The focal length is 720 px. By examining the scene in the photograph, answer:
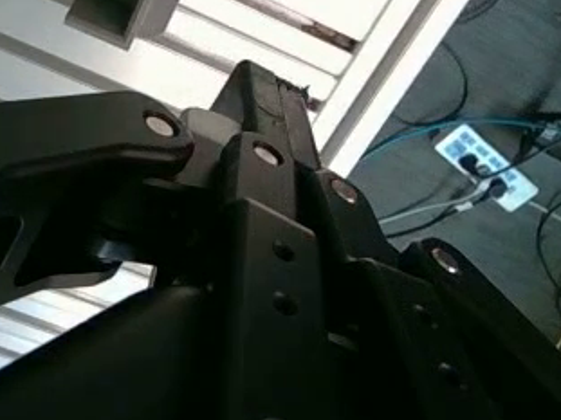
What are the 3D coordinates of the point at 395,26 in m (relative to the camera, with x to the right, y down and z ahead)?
(0.060, -0.096, 0.371)

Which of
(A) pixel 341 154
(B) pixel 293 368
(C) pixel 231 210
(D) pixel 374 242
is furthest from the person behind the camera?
(A) pixel 341 154

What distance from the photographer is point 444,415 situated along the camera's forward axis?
8.1cm

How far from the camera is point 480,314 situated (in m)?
0.112

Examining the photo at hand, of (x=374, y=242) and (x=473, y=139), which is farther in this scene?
(x=473, y=139)

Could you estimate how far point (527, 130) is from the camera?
4.454ft

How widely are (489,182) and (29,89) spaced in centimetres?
117.7

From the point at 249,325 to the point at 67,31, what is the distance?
0.324 m

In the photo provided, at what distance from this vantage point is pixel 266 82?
0.527 ft

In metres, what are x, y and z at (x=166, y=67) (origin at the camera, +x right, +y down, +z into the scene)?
(-0.062, -0.078, 0.380)

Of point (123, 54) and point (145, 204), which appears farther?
point (123, 54)

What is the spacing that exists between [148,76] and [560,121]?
1.097m

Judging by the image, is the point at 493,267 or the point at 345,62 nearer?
the point at 345,62

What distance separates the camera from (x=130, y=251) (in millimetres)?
110

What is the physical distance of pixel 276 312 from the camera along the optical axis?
3.25 inches

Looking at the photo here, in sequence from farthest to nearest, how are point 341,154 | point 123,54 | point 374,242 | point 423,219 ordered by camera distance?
point 423,219
point 341,154
point 123,54
point 374,242

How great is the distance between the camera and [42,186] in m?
0.091

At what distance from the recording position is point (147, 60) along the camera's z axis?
377 mm

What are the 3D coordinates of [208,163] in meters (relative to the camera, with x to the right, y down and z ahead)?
(-0.012, -0.008, 0.119)

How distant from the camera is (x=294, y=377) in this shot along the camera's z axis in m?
0.075

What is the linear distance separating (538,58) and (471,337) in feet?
4.258

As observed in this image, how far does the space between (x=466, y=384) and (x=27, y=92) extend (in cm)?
35.1

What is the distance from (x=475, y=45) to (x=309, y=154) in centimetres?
122.3
